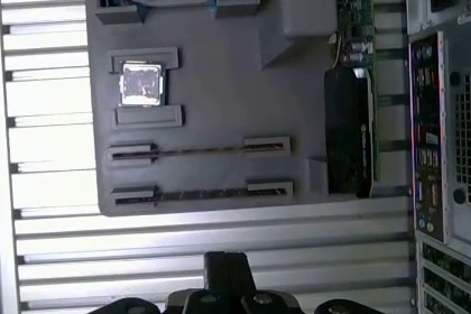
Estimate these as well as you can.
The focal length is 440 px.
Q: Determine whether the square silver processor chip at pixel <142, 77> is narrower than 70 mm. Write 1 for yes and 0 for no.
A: 1
